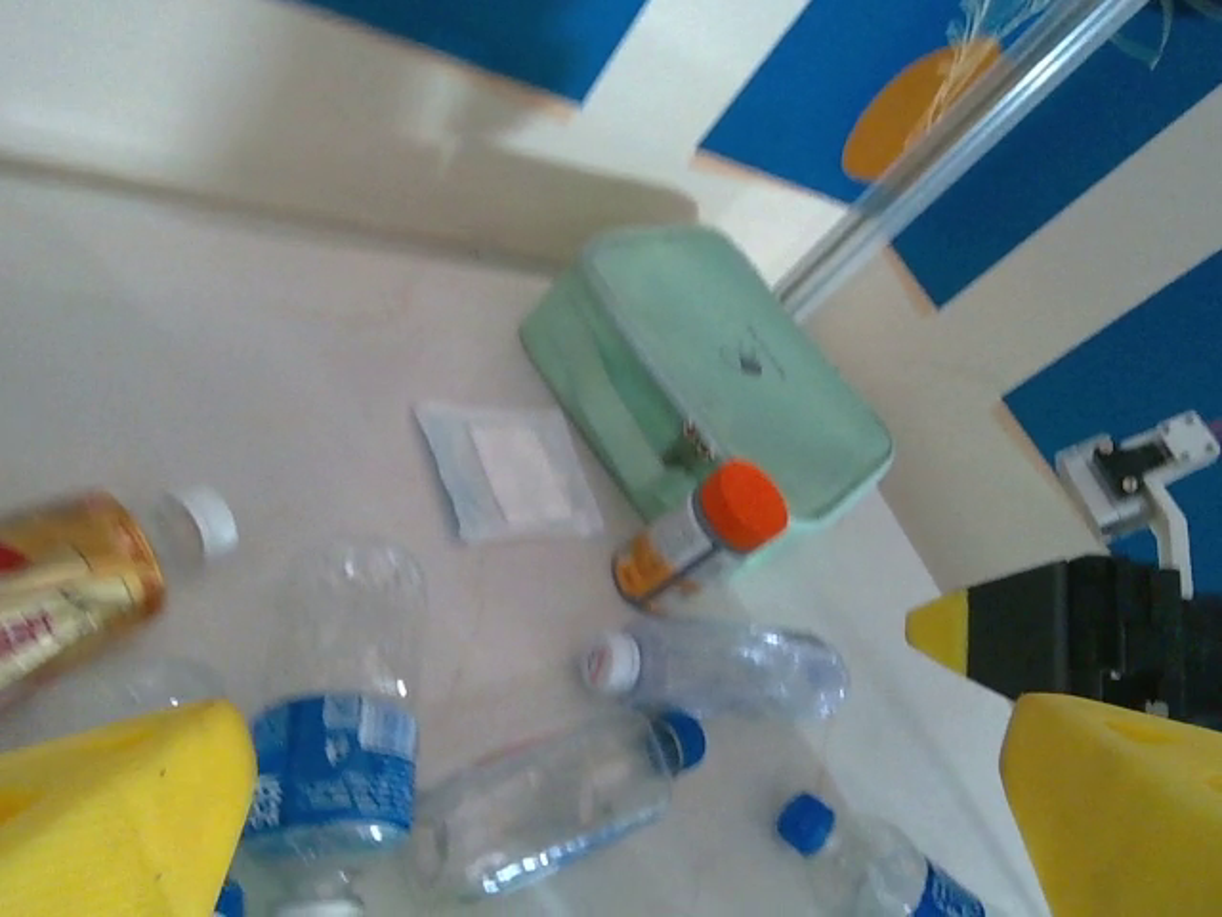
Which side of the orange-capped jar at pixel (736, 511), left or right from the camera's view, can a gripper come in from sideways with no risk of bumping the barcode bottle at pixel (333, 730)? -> right
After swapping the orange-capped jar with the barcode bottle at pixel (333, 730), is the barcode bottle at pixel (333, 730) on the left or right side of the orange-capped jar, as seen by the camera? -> right
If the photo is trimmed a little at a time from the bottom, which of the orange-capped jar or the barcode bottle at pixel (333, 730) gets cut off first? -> the barcode bottle
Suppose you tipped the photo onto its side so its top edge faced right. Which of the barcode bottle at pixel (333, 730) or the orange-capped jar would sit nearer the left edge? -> the barcode bottle
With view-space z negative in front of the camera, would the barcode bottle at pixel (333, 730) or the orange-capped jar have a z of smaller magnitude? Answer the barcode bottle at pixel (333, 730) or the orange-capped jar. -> the barcode bottle
